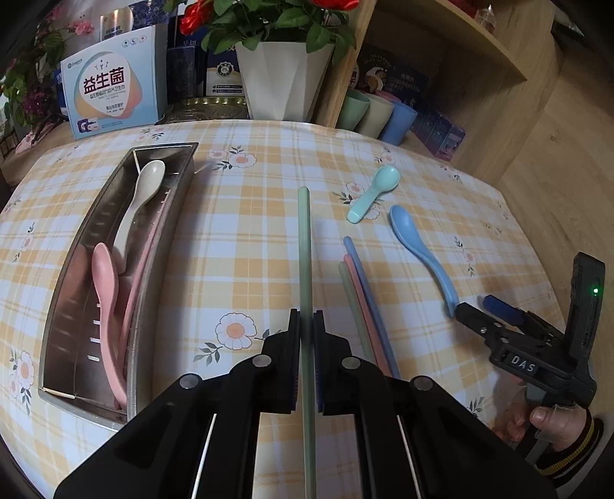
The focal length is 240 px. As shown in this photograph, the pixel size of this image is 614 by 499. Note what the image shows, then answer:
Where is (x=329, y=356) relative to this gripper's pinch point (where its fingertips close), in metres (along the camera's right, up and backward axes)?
(0.009, -0.004, 0.046)

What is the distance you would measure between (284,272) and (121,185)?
0.704 ft

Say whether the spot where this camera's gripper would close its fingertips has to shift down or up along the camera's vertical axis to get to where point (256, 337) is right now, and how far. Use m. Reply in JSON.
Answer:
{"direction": "down", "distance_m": 0.028}

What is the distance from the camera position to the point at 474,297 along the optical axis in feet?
0.80

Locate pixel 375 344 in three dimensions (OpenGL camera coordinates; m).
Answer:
(0.059, -0.075, -0.183)

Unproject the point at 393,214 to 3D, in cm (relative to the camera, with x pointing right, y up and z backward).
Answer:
(10.4, 4.8, -26.6)

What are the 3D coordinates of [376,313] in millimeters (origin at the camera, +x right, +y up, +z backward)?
(63, -52, -199)

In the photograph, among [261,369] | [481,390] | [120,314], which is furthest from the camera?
[481,390]

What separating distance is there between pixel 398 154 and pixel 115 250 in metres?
0.48

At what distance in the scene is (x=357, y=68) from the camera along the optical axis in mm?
439

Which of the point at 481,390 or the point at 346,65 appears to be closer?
the point at 481,390

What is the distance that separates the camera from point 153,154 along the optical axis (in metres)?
0.23

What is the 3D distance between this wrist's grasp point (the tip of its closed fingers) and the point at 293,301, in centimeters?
6.4

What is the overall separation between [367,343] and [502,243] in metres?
0.39

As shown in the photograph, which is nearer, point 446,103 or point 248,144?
point 248,144

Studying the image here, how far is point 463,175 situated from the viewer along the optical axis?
1.523 feet

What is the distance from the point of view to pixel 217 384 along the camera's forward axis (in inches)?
2.77

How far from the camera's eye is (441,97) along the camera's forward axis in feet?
1.78

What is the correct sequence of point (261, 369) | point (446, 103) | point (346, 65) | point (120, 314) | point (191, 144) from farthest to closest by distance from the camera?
point (446, 103) → point (346, 65) → point (191, 144) → point (120, 314) → point (261, 369)

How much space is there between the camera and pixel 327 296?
0.20m

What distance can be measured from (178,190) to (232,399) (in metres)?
0.20

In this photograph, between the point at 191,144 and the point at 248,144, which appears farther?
the point at 248,144

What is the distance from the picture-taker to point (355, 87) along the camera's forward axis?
48.5cm

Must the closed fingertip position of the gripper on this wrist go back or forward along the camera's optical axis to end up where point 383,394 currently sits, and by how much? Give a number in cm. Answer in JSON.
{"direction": "back", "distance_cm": 6.9}

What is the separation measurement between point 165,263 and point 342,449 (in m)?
0.21

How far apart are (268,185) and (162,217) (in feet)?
0.46

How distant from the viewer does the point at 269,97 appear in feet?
1.11
